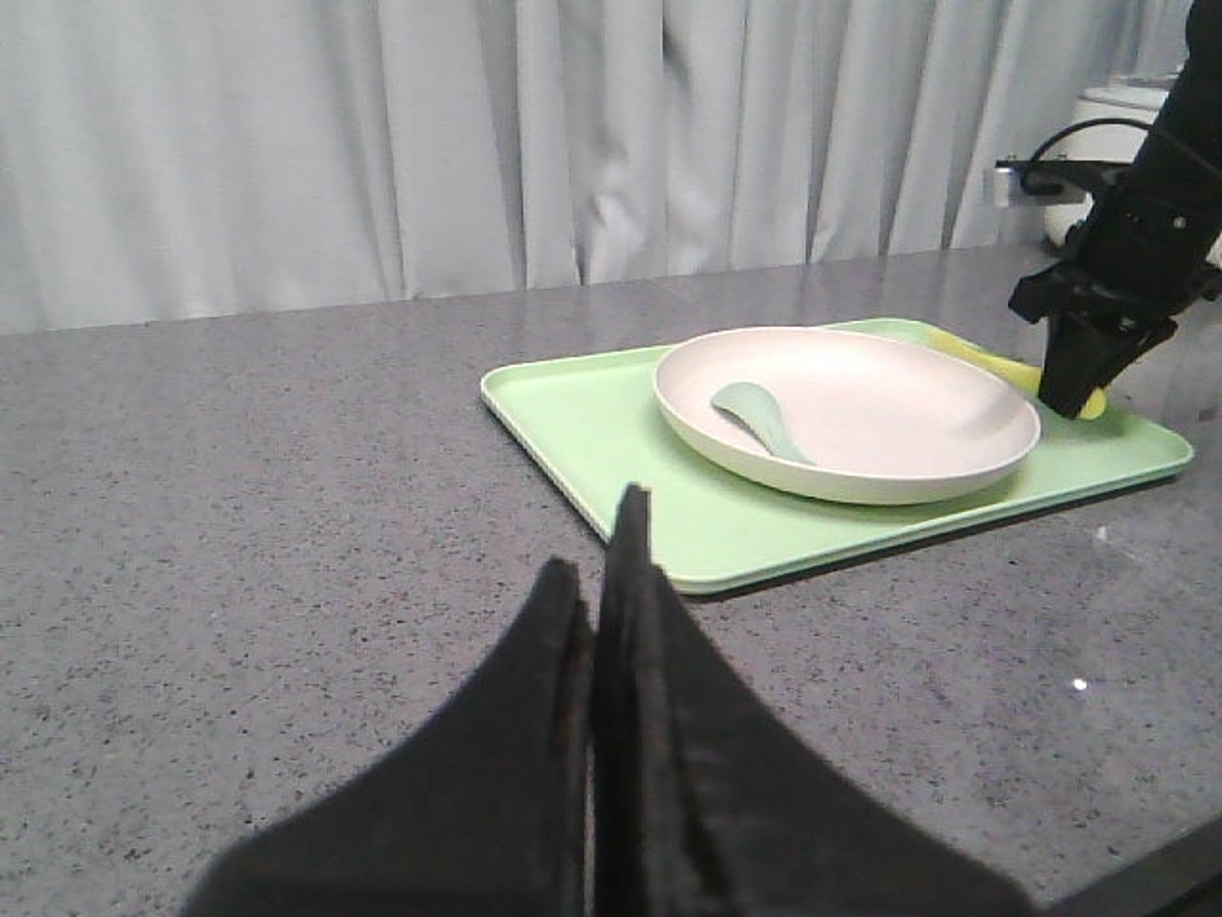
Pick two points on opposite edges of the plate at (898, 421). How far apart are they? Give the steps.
True size ≈ 21.0 cm
Opposite edges: (654, 384), (1031, 447)
Size in the image = √((1031 − 654)² + (447 − 384)²) = 382 px
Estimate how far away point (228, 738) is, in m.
0.331
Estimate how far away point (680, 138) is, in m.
0.859
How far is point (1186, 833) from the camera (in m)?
0.310
